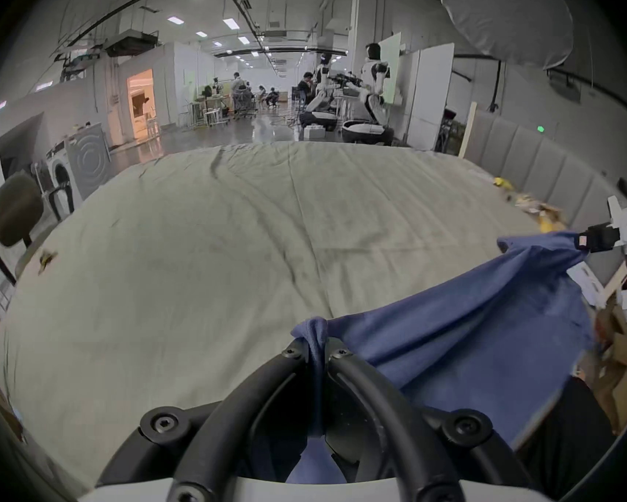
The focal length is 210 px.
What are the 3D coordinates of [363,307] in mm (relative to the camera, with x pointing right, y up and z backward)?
(62, -71, -251)

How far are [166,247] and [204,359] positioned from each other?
0.736 feet

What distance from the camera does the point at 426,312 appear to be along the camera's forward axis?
0.154 meters

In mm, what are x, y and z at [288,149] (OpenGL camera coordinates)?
(-100, 409, -772)

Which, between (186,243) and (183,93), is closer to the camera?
(186,243)

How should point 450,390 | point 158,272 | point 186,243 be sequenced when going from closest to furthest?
point 450,390 → point 158,272 → point 186,243

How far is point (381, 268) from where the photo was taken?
0.994 ft

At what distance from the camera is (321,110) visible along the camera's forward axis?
3452 mm

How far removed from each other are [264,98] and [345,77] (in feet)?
14.027

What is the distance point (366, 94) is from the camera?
87.88 inches

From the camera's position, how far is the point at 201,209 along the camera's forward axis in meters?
0.402

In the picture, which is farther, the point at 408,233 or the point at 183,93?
the point at 183,93

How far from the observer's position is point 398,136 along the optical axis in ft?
10.818

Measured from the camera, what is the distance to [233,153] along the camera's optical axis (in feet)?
2.380

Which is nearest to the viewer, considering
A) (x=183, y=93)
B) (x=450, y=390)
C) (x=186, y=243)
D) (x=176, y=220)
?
(x=450, y=390)

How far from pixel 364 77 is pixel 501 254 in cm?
292.0

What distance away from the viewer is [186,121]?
470.8 centimetres

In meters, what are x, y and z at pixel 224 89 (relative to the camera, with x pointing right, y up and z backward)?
(-2.507, 4.485, -4.354)

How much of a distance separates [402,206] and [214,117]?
220.15 inches

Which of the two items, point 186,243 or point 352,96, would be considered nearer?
point 186,243

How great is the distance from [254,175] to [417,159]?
28.51 inches

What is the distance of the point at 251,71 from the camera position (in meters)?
4.489

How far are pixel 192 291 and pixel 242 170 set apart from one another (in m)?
0.437
